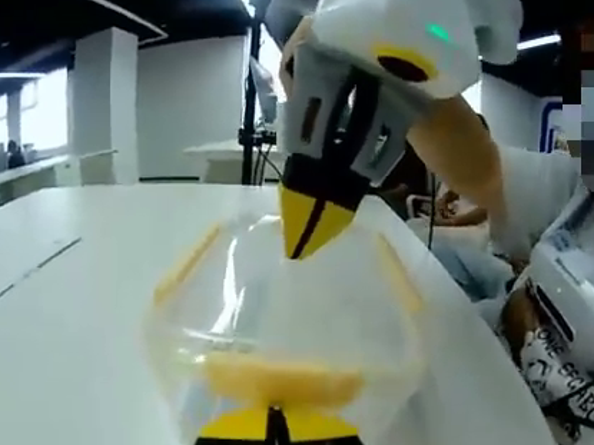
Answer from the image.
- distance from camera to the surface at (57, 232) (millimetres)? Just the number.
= 438
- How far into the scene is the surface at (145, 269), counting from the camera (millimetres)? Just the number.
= 334
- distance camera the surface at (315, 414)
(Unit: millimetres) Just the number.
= 90
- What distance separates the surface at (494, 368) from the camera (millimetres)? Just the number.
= 204
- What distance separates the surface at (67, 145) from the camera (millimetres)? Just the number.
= 3864
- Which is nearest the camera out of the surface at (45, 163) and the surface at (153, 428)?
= surface at (153, 428)
